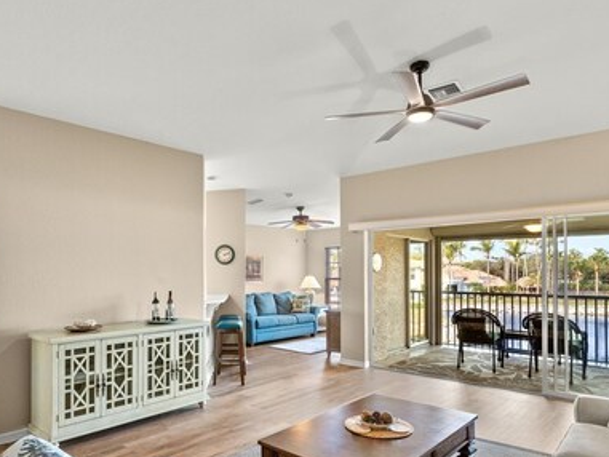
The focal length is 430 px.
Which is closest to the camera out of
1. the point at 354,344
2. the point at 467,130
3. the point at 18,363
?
the point at 18,363

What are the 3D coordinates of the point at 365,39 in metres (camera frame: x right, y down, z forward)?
(0.34, -1.12, 2.74)

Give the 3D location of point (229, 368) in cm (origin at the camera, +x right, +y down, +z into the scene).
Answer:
(-109, 201, 589)

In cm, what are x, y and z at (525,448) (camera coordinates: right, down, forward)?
(166, 169, 331)

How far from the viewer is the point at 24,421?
3.20 meters

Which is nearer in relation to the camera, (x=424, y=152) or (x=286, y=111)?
(x=286, y=111)

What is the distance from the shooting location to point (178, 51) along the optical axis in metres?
2.76

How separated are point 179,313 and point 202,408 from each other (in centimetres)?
109

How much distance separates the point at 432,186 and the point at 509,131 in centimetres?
122

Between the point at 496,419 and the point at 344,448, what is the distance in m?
2.52

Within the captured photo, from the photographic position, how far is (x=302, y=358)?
6.55 meters

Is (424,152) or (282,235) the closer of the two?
(424,152)

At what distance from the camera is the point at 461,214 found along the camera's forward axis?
17.7 feet

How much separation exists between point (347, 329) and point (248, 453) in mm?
3372

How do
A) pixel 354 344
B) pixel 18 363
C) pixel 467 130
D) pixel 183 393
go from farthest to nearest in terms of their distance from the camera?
1. pixel 354 344
2. pixel 467 130
3. pixel 183 393
4. pixel 18 363

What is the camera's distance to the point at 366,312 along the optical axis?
608 cm

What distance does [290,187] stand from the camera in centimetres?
707

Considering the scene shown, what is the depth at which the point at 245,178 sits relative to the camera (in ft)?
20.7

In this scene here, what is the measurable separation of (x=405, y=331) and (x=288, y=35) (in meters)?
6.02

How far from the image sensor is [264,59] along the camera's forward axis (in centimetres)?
292

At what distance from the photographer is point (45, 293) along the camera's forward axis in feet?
11.4

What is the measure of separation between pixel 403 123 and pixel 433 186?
2438 mm
